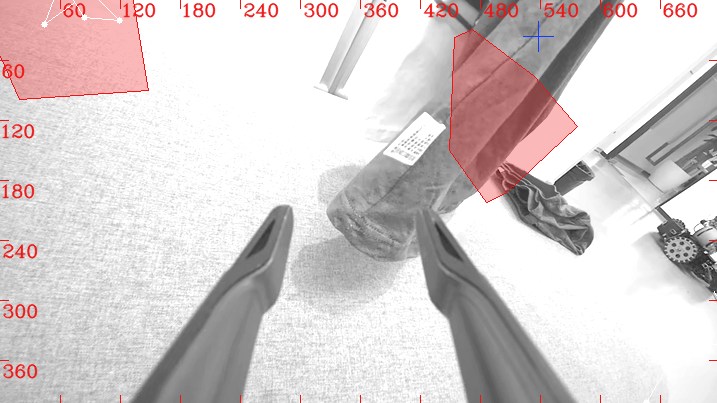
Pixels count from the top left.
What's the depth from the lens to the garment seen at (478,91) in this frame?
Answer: 6.0 in
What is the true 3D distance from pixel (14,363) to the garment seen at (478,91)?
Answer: 9.9 in
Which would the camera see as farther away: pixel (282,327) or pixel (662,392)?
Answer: pixel (662,392)
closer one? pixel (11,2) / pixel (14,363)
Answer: pixel (14,363)
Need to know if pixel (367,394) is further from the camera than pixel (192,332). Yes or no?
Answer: yes
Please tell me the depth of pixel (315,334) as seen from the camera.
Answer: 8.0 in
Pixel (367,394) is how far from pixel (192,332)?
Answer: 6.9 in
